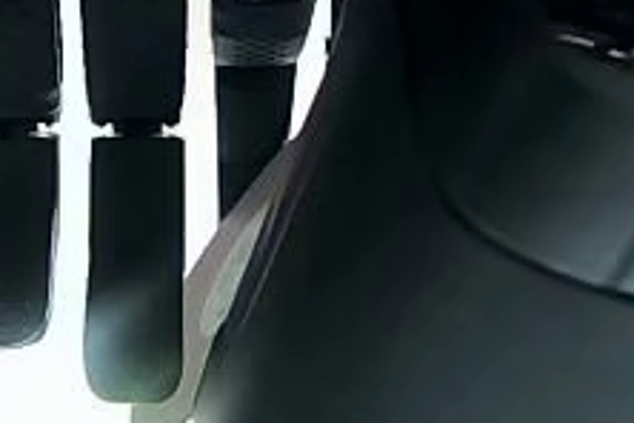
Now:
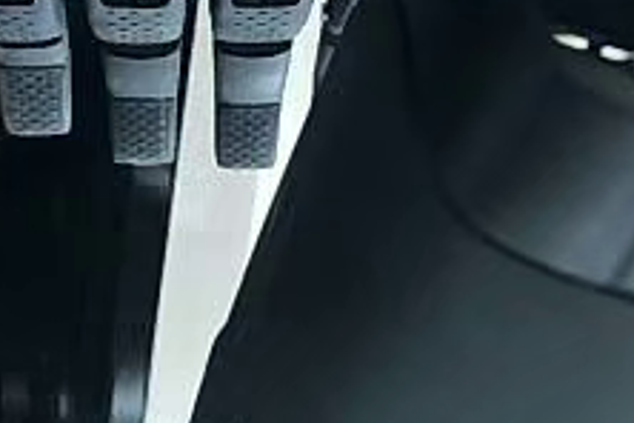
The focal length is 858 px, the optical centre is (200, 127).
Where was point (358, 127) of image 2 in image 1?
on the gripper
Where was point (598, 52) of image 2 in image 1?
on the gripper
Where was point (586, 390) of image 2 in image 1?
on the gripper
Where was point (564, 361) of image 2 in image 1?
on the gripper
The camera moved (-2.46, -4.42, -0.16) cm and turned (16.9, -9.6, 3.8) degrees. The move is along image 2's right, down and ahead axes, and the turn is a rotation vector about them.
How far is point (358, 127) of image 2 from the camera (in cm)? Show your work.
Same point in image 1: it moves with the camera, so can't triangulate
Depth: about 6.4 cm
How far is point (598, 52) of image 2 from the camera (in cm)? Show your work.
Same point in image 1: it moves with the camera, so can't triangulate
Depth: about 5.2 cm
